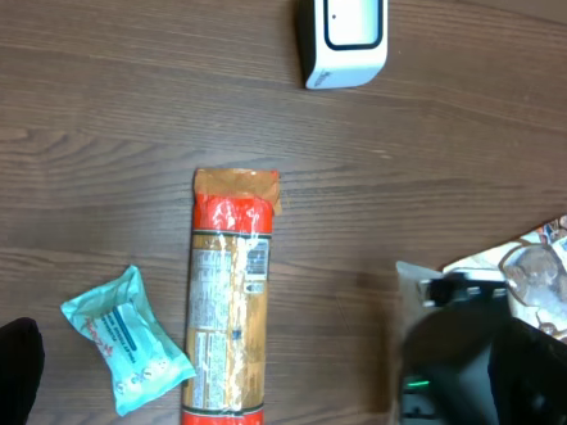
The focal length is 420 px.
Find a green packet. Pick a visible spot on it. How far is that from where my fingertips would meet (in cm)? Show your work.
Where the fingertips would meet: at (252, 342), depth ≈ 9.5 cm
Green packet: at (109, 315), depth ≈ 40.5 cm
Ahead = object depth - fingertip depth = 40.5 - 9.5 = 31.0 cm
Right of the fingertips ≈ -14.2 cm
Down from the fingertips ≈ 8.3 cm
Total distance = √(ahead² + right² + down²) = √(31.0² + (-14.2)² + 8.3²) = 35.1 cm
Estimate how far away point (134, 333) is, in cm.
40.7
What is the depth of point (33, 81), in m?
0.446
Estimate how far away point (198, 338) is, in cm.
43.6
